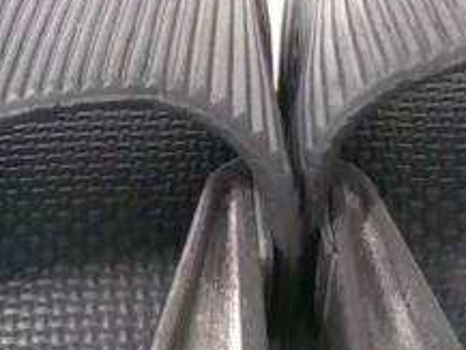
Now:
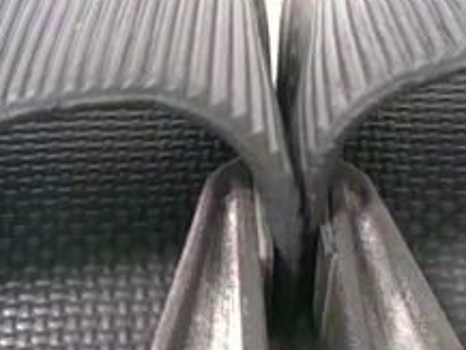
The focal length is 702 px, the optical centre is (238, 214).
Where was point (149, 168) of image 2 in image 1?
moved
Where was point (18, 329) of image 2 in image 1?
moved
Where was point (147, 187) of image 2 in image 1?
moved
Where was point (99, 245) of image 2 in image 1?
moved
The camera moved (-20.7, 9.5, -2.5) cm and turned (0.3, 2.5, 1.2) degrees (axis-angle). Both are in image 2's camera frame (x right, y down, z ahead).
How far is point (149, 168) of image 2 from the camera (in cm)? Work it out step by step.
In image 1: it moved, so can't triangulate
Depth: about 12.4 cm
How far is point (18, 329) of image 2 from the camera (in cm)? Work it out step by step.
In image 1: it moved, so can't triangulate
Depth: about 11.0 cm
